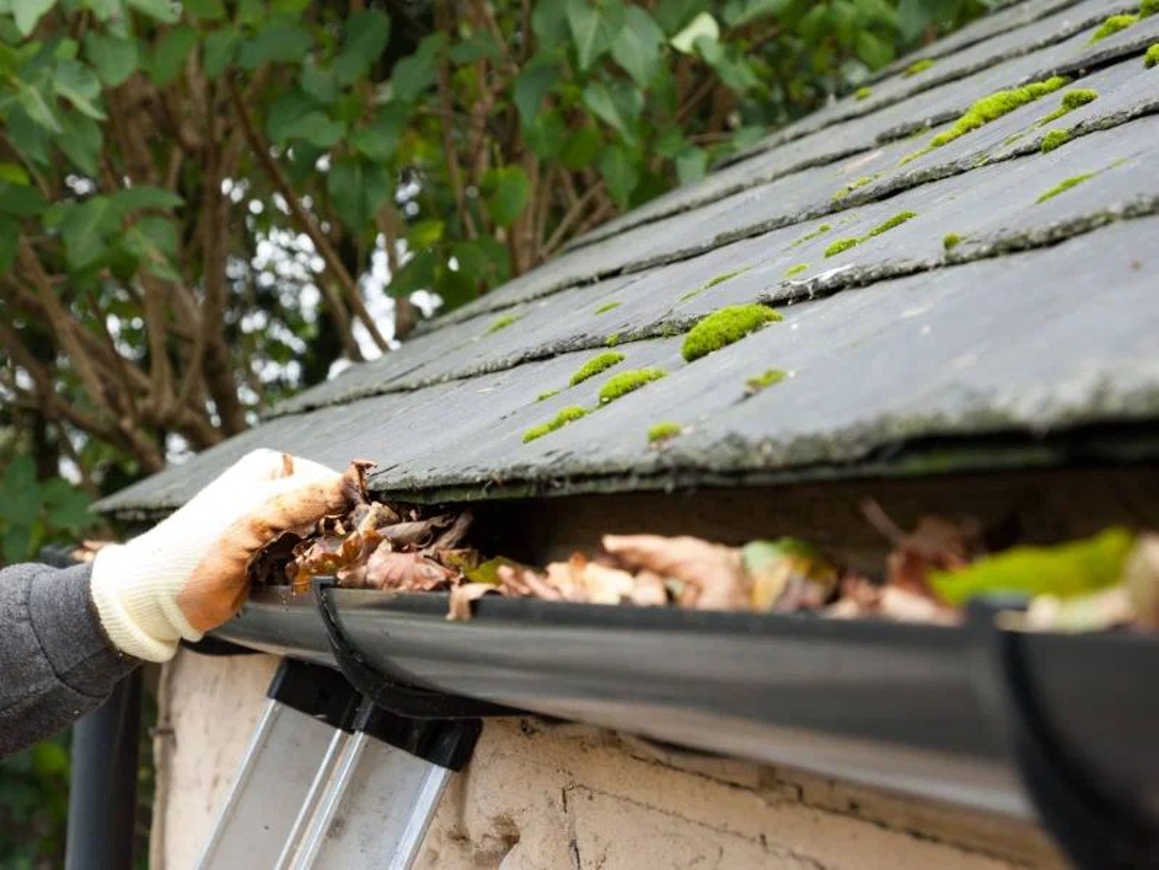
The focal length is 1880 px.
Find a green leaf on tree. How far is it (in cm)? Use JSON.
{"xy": [638, 45], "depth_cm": 196.1}
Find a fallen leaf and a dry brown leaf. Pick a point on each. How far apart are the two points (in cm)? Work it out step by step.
Fallen leaf: pixel (1042, 570), depth: about 77.6 cm
Dry brown leaf: pixel (689, 567), depth: about 92.3 cm
Gap across the image: about 13.7 cm
Depth gap = 92.3 - 77.6 = 14.7 cm
Straight-line distance = sqrt(gap across the image^2 + depth gap^2) = sqrt(13.7^2 + 14.7^2) = 20.1 cm
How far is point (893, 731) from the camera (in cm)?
80.8
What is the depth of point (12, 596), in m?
1.27
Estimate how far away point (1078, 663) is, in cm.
75.1
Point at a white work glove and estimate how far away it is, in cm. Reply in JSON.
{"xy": [208, 552], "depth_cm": 124.8}
